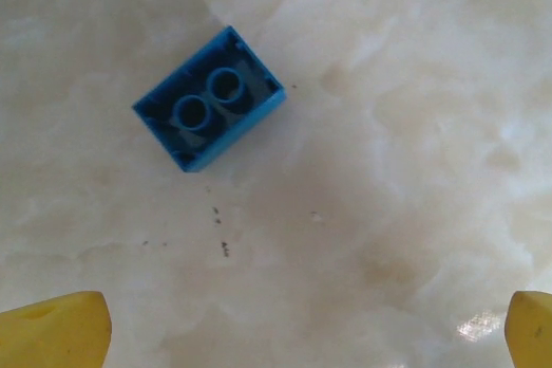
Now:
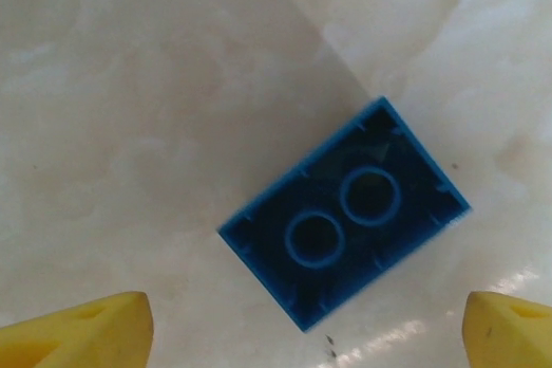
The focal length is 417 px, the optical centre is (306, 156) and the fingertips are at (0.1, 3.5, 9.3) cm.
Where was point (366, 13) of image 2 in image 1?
out of view
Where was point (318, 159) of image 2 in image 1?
[194, 63]
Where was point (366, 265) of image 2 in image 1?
[225, 129]
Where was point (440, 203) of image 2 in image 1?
[267, 89]
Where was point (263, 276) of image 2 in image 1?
[159, 133]
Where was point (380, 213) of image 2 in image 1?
[232, 95]
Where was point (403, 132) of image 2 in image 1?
[242, 46]
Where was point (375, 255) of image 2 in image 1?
[229, 122]
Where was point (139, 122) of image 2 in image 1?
[91, 62]
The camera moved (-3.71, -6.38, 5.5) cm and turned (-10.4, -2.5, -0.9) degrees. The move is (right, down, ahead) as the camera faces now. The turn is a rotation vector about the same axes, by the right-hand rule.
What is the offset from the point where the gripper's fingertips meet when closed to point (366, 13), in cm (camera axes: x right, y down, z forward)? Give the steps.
Same point in image 1: out of view, so can't triangulate
Estimated depth ~ 10.9 cm
Right of the camera = (x - centre x) * depth / focal length = (366 - 306) * 10.9 / 417 = 1.6 cm
Down from the camera = (y - centre y) * depth / focal length = (13 - 156) * 10.9 / 417 = -3.7 cm
From the fingertips = (right, down, depth) - fingertips = (1.6, -3.7, 10.9) - (0.1, 3.5, 9.3) = (1.5, -7.2, 1.6) cm
Is that point where the fingertips would close? no
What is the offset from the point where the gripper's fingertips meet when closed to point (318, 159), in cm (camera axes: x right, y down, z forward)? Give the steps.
Same point in image 1: (194, 63)
Lens distortion: small
Without the rotation = (194, 63) rotated by (10.4, 2.5, 0.9) degrees = (209, -21)
Parallax in y = -21 - 159 = -180 px
Pixels from centre = -21 - 156 = -177 px
Depth = (focal length * move down - pixels from centre * move ahead) / parallax = (417 * (-6.38) - (-177) * 5.5) / (-180) = (-2660.46 - (-973.5)) / (-180) = -1686.96 / (-180) = 9.4 cm
Right of the camera = (x - centre x) * depth / focal length = (318 - 306) * 9.4 / 417 = 0.3 cm
Down from the camera = (y - centre y) * depth / focal length = (159 - 156) * 9.4 / 417 = 0.1 cm
From the fingertips = (right, down, depth) - fingertips = (0.3, 0.1, 9.4) - (0.1, 3.5, 9.3) = (0.2, -3.4, 0.1) cm
Is that point where the fingertips would close? no
